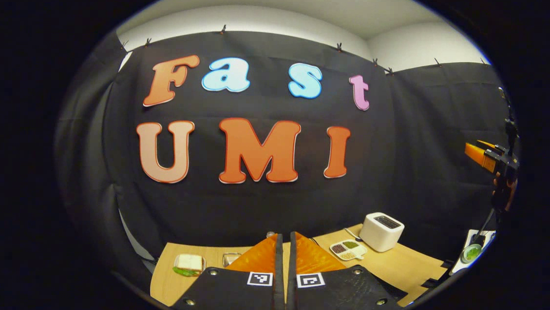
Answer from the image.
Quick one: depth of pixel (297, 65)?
64.5 cm
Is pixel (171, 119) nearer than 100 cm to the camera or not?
yes
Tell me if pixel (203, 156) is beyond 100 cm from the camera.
no
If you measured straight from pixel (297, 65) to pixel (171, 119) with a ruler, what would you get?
64.5 cm
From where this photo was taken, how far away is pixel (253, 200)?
65.2 cm
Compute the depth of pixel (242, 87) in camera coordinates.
59.7 cm
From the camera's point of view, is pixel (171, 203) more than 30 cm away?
yes
